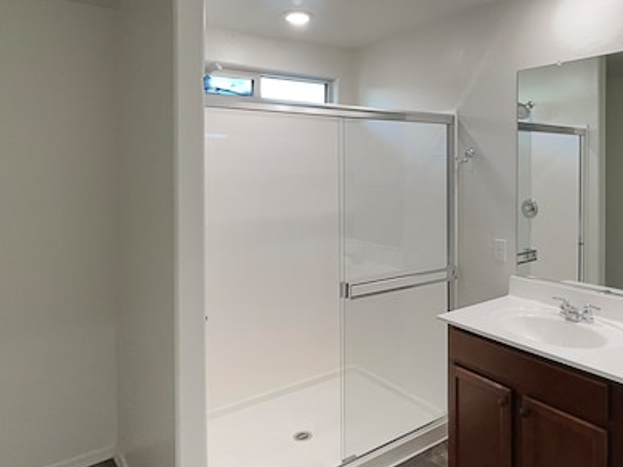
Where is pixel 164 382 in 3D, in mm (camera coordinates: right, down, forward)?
(-563, 588, 2093)

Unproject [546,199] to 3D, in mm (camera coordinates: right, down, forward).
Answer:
(1162, -167, 2474)

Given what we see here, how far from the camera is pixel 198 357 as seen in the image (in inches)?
78.7

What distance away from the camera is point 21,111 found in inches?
109

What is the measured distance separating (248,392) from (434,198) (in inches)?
71.0

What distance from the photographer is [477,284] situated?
282 cm

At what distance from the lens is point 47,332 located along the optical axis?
284 centimetres

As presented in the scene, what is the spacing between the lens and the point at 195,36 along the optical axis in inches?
77.6

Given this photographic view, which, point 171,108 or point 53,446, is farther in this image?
point 53,446

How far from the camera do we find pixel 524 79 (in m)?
2.52

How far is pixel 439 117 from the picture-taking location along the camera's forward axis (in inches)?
114

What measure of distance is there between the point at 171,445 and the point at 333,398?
1.73m

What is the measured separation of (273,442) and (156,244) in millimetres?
1492

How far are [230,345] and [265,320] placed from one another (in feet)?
0.95

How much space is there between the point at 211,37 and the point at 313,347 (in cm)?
213

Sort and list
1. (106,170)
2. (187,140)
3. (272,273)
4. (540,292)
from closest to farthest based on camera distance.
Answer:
1. (187,140)
2. (540,292)
3. (106,170)
4. (272,273)

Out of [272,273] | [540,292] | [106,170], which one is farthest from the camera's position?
[272,273]

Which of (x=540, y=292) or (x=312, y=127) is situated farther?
(x=312, y=127)

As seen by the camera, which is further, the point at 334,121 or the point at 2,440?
the point at 334,121

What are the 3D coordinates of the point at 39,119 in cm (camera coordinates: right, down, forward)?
(-130, -54, 280)

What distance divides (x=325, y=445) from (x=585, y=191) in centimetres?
196

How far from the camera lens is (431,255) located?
9.72ft

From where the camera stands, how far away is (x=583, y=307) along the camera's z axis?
2168mm
